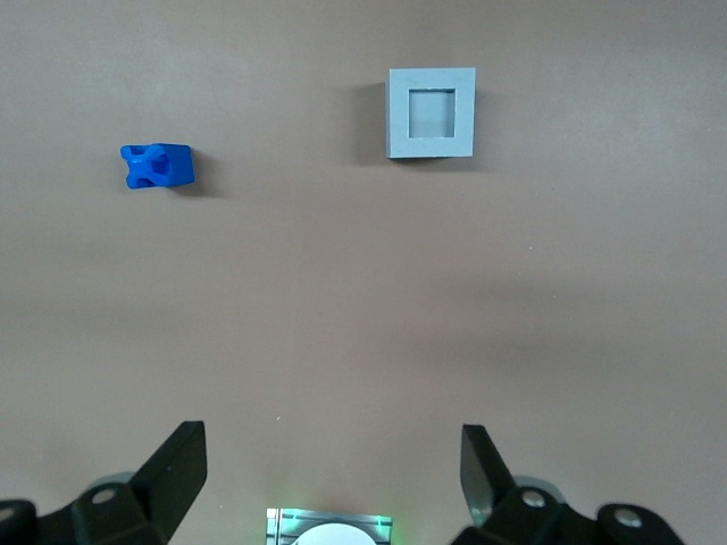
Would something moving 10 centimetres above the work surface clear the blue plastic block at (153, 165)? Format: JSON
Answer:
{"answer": true}
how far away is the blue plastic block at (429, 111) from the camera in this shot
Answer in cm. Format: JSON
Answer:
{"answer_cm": 47.3}
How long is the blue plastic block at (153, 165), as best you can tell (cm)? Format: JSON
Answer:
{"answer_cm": 7.3}
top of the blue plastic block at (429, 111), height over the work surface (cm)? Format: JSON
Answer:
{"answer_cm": 8.1}
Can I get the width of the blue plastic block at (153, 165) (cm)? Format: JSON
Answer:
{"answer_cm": 4.6}
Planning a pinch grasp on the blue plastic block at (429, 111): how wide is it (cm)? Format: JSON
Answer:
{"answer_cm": 9.3}
